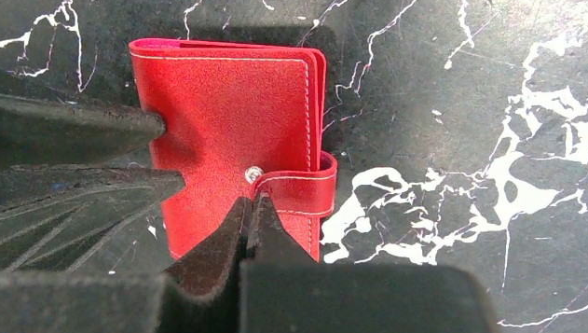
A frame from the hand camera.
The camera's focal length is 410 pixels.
What distance separates point (x=399, y=82) from the camera? Measure in cm. Answer in JSON.
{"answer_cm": 14.6}
Figure out whether point (x=163, y=310) or point (x=276, y=24) is nearer the camera. Answer in JSON.
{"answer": "point (x=163, y=310)"}
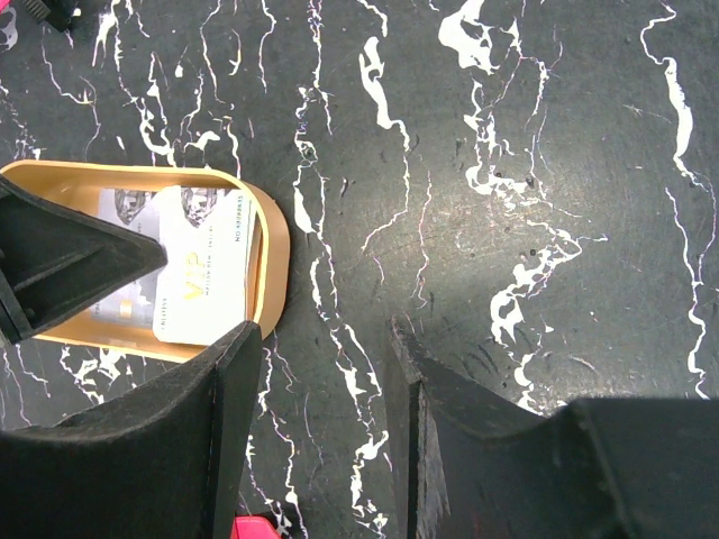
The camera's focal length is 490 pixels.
What distance separates point (x=331, y=377) from the camera? Measure in cm. Answer in JSON.
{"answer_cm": 27.8}
Figure out whether point (x=657, y=341) or point (x=179, y=21) is nearer the camera. Answer in JSON.
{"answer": "point (x=657, y=341)"}
